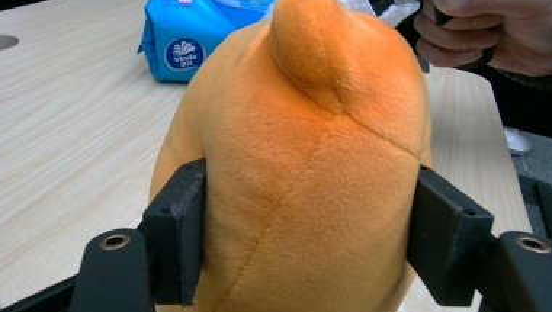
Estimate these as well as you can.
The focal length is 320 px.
distance between the spot at pixel (279, 250) and the spot at pixel (423, 44) (m): 0.209
the spot at pixel (237, 129) depth estimate (m): 0.074
farthest of the spot at pixel (324, 63) and the spot at pixel (423, 44): spot at pixel (423, 44)
estimated depth of the spot at pixel (279, 250) (m): 0.071
the spot at pixel (433, 83) or the spot at pixel (318, 125) in front: spot at pixel (318, 125)
the spot at pixel (237, 129) to the spot at pixel (433, 83) straight line (m): 0.353
the spot at pixel (122, 190) depth value (m): 0.196
Euclidean distance the spot at pixel (324, 63) to the spot at pixel (318, 125) (m): 0.013
